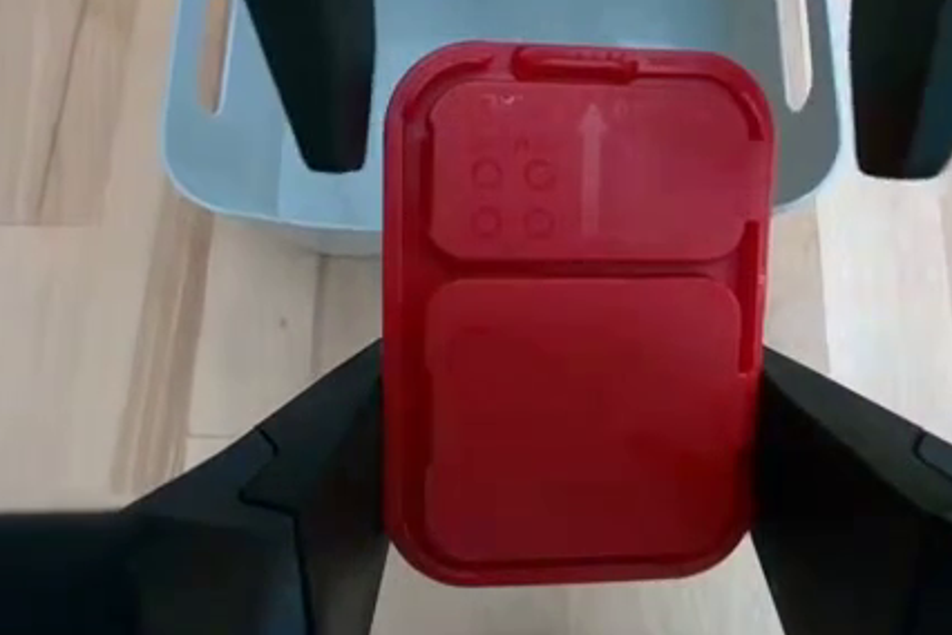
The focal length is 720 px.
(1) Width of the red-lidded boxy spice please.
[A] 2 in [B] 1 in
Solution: A
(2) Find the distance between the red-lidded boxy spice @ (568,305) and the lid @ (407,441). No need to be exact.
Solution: 1 in
